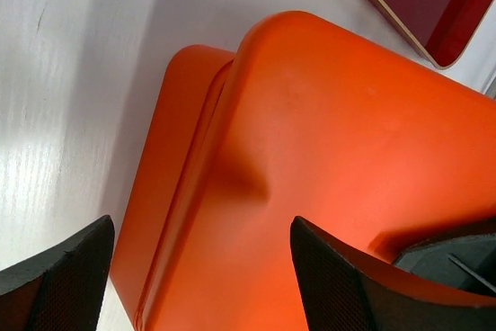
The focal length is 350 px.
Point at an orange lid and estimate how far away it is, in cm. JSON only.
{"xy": [326, 163], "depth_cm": 16.2}
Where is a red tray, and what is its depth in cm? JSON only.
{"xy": [424, 0], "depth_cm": 29.8}
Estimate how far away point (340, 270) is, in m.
0.09
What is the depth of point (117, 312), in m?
0.27
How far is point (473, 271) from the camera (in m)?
0.19
